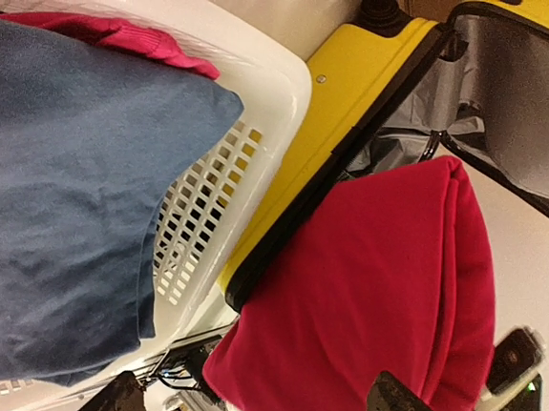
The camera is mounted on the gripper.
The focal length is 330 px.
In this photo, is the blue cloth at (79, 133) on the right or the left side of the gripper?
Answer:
Left.
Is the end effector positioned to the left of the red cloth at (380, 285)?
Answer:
Yes.
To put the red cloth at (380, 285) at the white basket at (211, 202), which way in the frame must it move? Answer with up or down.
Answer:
Up.
